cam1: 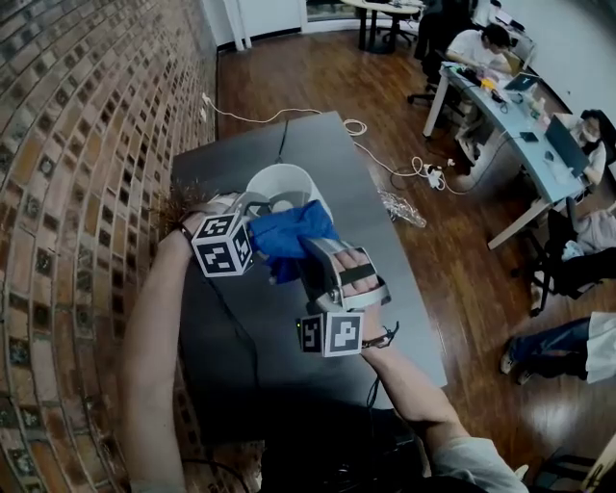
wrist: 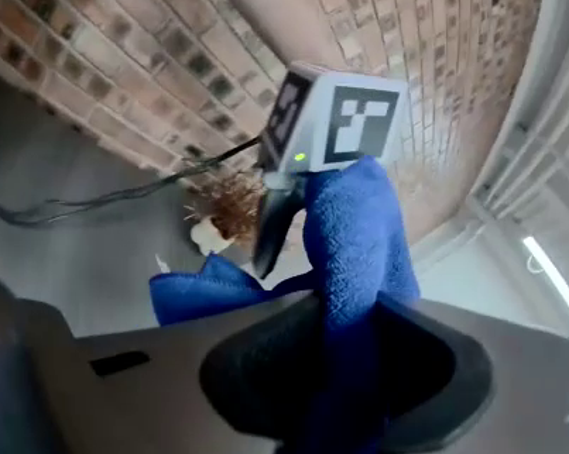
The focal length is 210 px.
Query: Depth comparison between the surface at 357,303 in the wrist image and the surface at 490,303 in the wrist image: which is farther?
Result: The surface at 490,303 in the wrist image
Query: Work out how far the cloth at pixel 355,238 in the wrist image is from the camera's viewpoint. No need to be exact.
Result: 99 mm
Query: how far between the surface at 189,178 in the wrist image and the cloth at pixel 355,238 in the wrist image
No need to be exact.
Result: 628 mm
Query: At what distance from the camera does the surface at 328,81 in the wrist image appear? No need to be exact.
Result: 92 mm
